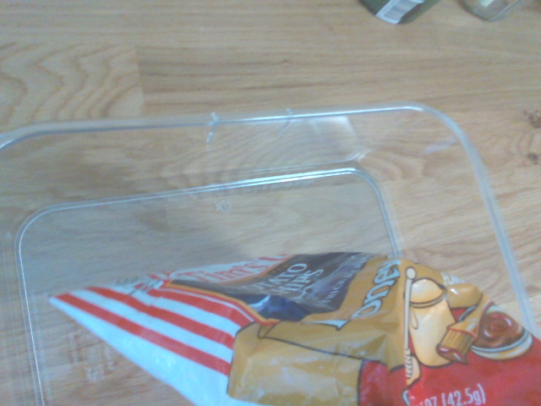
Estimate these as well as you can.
Who is nearer to the camera, the surface at x=117, y=373 or the surface at x=242, y=249?
A. the surface at x=117, y=373
B. the surface at x=242, y=249
Answer:
A
How much distance separates the camera from the surface at x=42, y=292?
A. 52.1 cm
B. 26.9 cm
Answer:
B
Tell me the distance between the camera and the surface at x=65, y=368.
A. 53.4 cm
B. 26.2 cm
Answer:
B
Is the separation between the surface at x=133, y=377 and the camera under 63 cm?
A. Yes
B. No
Answer:
A
how far is the surface at x=65, y=368 from the surface at x=133, y=377 in real life
A. 11.1 cm
B. 3.4 cm
C. 1.9 cm
D. 6.1 cm
Answer:
B
